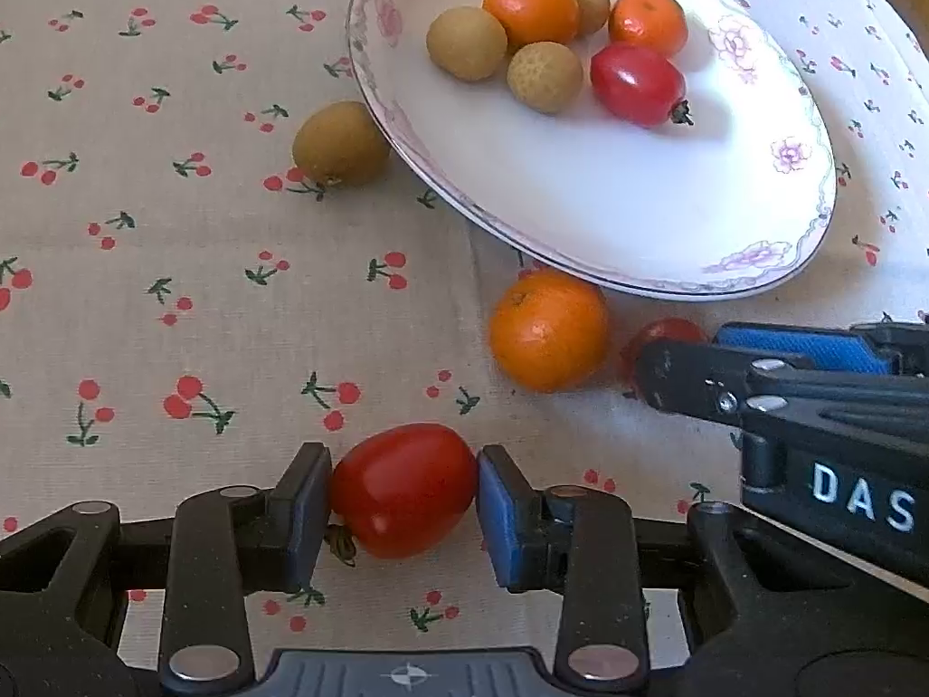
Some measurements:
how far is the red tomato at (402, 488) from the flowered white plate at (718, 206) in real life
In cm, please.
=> around 16.2 cm
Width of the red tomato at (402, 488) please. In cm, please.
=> around 3.1 cm
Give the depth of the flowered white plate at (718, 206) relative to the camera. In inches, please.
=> around 8.9 in
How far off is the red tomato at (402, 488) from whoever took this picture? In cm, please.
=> around 13.6 cm
